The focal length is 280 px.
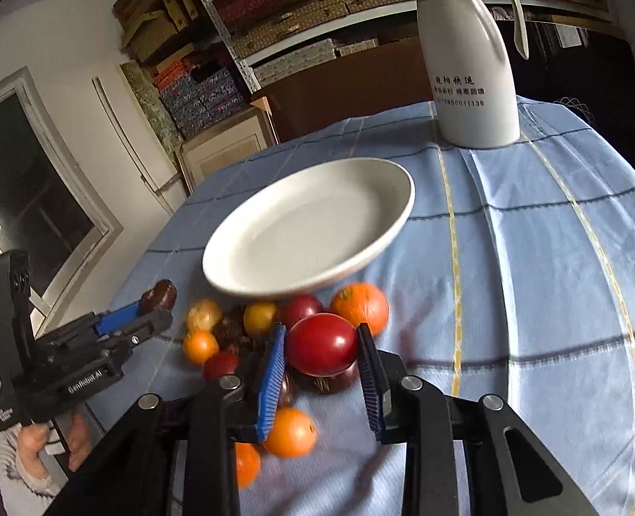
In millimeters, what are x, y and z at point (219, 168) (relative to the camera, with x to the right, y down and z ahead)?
(-524, -479, 1347)

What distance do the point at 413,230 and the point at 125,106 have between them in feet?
5.32

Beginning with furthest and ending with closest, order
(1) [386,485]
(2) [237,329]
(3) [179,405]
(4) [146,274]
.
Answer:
1. (4) [146,274]
2. (2) [237,329]
3. (1) [386,485]
4. (3) [179,405]

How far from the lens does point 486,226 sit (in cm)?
23.1

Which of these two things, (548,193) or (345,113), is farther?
(345,113)

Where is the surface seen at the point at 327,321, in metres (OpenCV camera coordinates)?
(0.004, 0.027, 0.114)

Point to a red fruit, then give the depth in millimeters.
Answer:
(322, 343), 108 millimeters

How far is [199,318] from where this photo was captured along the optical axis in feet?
0.85

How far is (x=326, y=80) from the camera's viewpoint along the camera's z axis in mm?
1017

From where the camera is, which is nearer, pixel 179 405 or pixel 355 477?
pixel 179 405

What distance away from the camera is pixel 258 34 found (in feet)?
2.94

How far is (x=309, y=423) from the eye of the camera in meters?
0.15

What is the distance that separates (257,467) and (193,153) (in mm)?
1546

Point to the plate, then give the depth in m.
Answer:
(248, 243), 0.360 m

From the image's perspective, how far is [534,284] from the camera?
0.17 m

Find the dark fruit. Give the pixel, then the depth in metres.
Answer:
(161, 294), 0.191 metres

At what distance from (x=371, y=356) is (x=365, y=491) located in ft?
0.37

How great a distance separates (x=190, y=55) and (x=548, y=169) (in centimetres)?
175.8

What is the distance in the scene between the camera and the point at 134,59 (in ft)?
3.41

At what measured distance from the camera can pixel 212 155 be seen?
1.32 metres
